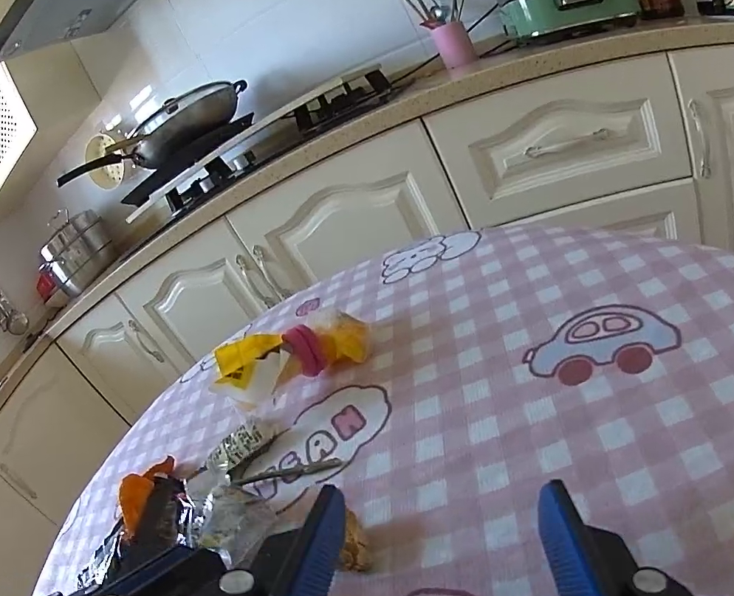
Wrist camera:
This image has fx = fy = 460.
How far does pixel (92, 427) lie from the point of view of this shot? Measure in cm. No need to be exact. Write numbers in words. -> One hundred nineteen centimetres
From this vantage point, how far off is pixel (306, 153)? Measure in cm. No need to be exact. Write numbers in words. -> Seventy-four centimetres
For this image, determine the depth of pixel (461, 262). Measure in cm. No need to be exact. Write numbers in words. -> Thirty centimetres
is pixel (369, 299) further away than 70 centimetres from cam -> No
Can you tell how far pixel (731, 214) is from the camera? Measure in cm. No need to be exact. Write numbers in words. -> Sixty-one centimetres
